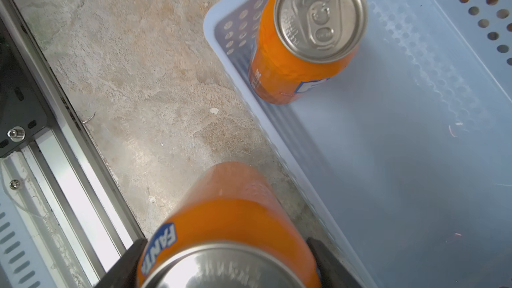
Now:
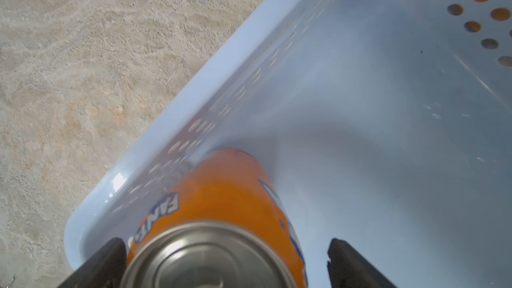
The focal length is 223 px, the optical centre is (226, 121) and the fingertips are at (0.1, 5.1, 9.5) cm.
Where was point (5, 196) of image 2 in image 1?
[101, 51]
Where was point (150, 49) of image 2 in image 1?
out of view
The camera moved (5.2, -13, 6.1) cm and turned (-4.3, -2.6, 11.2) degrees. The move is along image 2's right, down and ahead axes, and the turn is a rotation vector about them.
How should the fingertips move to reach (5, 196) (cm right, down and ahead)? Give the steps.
Same point in image 1: (101, 51)
Lens distortion: small, but non-square pixels can throw off triangulation
Depth ≈ 20.1 cm
Right of the camera ≈ -19.9 cm
Down from the camera ≈ 6.3 cm
From the fingertips = (right, down, depth) − fingertips = (-19.9, 6.3, 20.1) − (0.1, 5.1, 9.5) = (-20.0, 1.2, 10.6) cm
Would the fingertips close on that exact spot? no
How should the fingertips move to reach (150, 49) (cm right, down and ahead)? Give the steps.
Same point in image 1: out of view, so can't triangulate
Depth ≈ 18.8 cm
Right of the camera ≈ -6.4 cm
Down from the camera ≈ -5.6 cm
From the fingertips = (right, down, depth) − fingertips = (-6.4, -5.6, 18.8) − (0.1, 5.1, 9.5) = (-6.5, -10.7, 9.3) cm
Would the fingertips close on that exact spot? no
